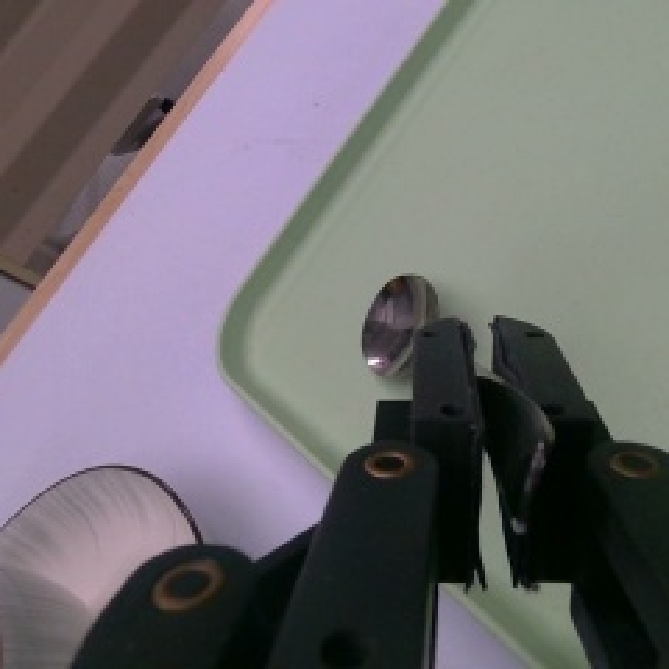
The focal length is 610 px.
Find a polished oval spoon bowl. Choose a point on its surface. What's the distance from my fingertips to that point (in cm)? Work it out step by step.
Where the fingertips would meet: pixel (467, 374), depth ≈ 11.4 cm
Polished oval spoon bowl: pixel (397, 324), depth ≈ 20.6 cm
Forward = object depth - fingertip depth = 20.6 - 11.4 = 9.2 cm
Right of the fingertips ≈ -1.6 cm
Down from the fingertips ≈ -1.1 cm
Distance = √(forward² + right² + down²) = √(9.2² + (-1.6)² + (-1.1)²) = 9.4 cm
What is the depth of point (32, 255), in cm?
128.5
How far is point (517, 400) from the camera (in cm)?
8.6
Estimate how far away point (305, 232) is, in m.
0.269
